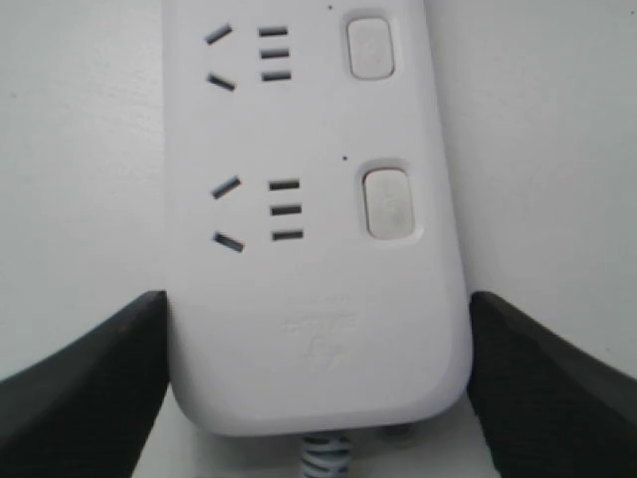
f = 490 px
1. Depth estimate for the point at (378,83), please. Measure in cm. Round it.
Around 12 centimeters.
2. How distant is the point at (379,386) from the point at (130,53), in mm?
My estimate is 127 millimeters.
